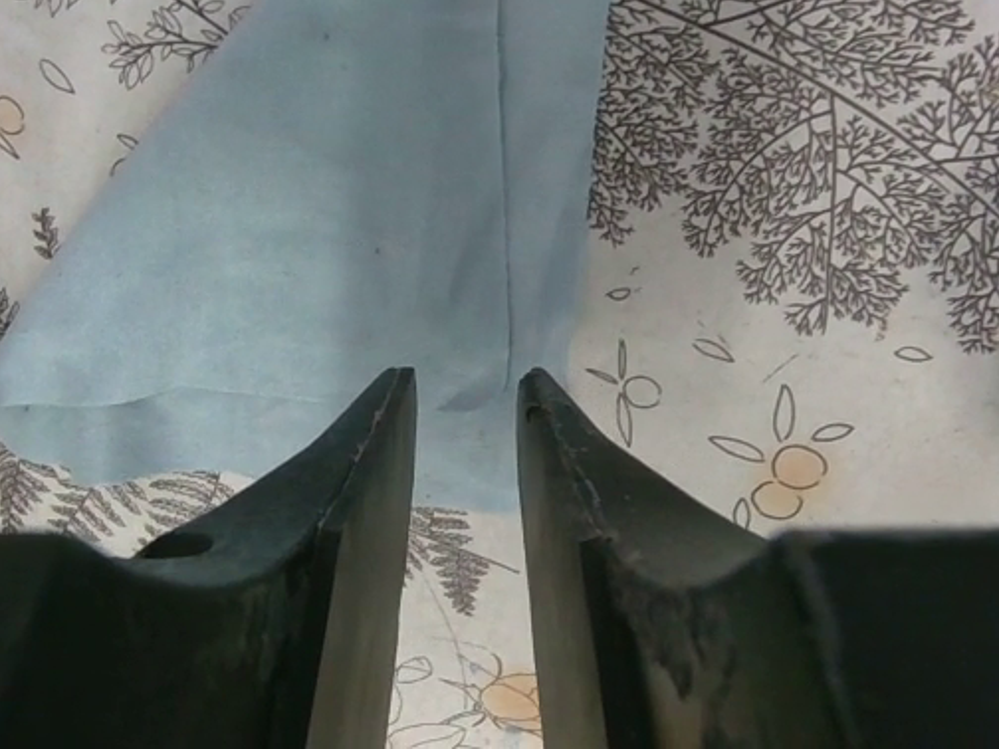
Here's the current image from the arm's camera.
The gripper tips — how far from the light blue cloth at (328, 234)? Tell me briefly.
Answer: roughly 4cm
